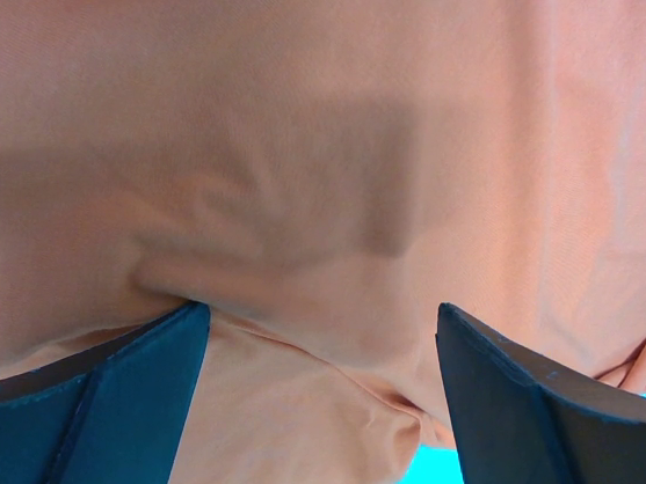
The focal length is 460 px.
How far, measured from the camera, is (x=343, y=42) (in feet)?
0.428

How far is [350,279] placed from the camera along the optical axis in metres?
0.177

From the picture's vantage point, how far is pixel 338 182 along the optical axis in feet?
0.501

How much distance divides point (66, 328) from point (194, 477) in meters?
0.099

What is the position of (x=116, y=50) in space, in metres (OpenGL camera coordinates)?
(-0.048, 0.045, -0.108)

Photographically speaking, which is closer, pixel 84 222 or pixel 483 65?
pixel 84 222

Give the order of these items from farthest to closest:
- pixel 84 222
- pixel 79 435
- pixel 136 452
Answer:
pixel 84 222, pixel 136 452, pixel 79 435

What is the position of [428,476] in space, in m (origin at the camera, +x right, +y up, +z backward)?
(0.072, -0.160, -0.300)

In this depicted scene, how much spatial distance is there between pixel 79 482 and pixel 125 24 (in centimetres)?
9.7

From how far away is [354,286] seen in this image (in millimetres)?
180

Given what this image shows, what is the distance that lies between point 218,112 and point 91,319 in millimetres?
73

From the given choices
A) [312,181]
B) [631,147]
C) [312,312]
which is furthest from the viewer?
[631,147]

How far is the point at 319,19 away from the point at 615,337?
319 millimetres

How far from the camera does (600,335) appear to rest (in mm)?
308

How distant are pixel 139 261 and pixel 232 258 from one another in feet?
0.093

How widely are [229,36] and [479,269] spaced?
0.489ft

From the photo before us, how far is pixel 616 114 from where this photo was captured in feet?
0.649

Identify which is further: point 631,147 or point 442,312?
point 631,147

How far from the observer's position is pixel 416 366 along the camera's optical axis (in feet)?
0.732

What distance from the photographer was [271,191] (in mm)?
143

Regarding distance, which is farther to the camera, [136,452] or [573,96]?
[573,96]

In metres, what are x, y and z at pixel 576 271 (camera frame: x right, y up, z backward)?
(0.144, -0.017, -0.250)

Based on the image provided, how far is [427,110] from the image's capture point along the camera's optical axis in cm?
15.4
